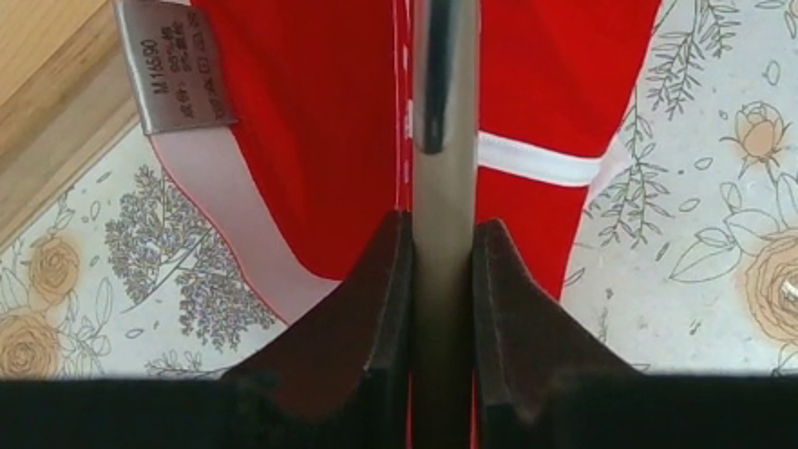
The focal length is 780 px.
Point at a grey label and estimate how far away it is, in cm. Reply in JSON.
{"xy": [165, 28], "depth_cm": 17.5}
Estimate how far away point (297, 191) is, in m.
0.187
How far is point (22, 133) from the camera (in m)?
0.295
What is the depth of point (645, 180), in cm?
28.2
